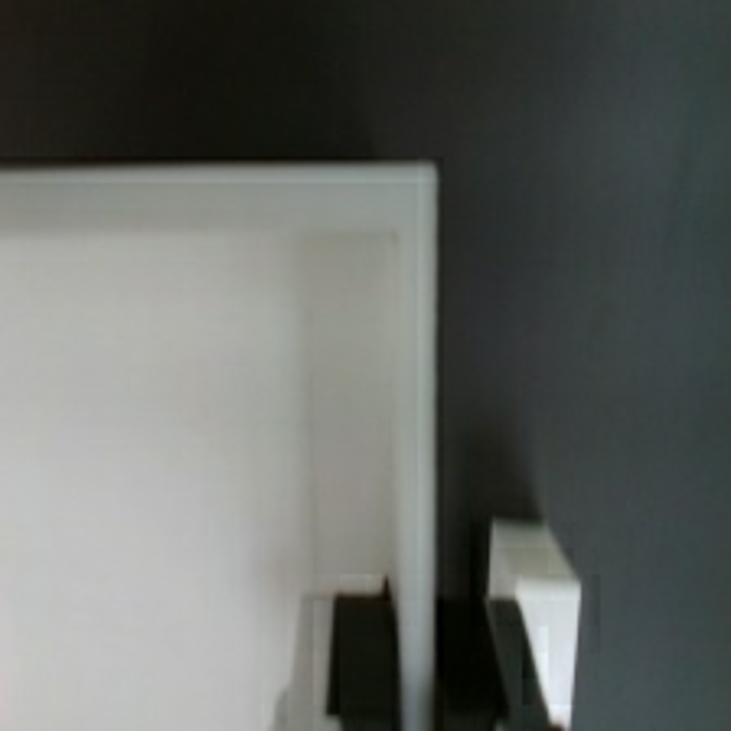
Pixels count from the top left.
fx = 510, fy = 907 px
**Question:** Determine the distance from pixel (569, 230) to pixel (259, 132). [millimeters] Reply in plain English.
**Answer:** Straight-line distance, pixel (569, 230) to pixel (259, 132): 109 mm.

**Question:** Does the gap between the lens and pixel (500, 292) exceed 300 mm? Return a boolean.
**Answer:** False

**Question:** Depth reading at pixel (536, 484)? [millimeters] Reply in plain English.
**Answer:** The distance from the camera to pixel (536, 484) is 192 mm.

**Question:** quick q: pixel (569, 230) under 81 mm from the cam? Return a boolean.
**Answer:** False

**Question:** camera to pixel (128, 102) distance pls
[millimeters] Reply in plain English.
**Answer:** Seen from the camera, pixel (128, 102) lies at a depth of 172 mm.

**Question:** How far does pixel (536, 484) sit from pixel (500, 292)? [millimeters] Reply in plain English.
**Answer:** Taking depth into account, pixel (500, 292) and pixel (536, 484) are 43 mm apart.

